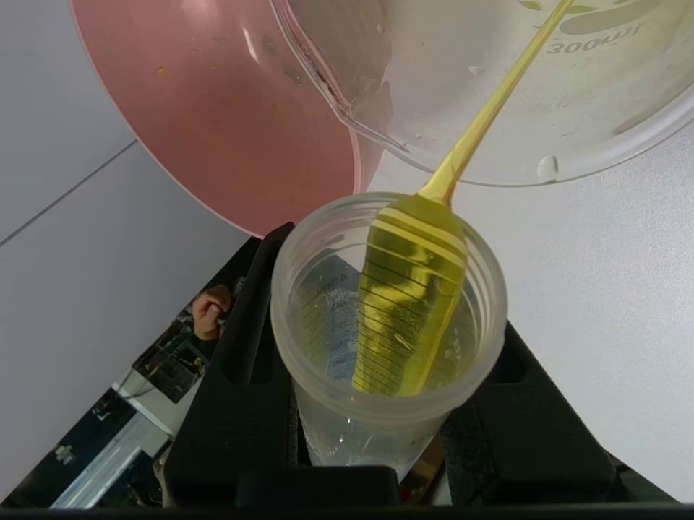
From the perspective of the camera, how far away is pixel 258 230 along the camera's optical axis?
237mm

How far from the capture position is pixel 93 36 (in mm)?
199

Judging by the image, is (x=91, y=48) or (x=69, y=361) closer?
(x=91, y=48)

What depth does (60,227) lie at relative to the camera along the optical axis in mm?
361

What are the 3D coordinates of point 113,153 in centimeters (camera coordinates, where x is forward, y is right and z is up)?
(36.6, -18.9, 8.7)

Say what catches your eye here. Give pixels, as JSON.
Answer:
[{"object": "thin yellow stream", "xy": [497, 102]}, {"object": "yellow tube", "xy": [388, 317]}]

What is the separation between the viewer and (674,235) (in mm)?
205

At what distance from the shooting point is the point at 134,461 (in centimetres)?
275.3

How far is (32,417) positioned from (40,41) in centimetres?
42.7

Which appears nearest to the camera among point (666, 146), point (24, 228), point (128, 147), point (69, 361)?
point (666, 146)

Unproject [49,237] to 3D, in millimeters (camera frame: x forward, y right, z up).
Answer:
(355, -237, 18)

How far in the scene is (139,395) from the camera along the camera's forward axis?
255.9 centimetres

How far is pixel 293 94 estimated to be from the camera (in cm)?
24.6

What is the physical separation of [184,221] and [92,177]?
0.631 ft

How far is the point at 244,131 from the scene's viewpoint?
25.5 cm

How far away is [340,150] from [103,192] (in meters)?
0.251

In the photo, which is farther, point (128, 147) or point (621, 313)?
point (128, 147)

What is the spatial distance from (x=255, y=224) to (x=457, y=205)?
0.113 m
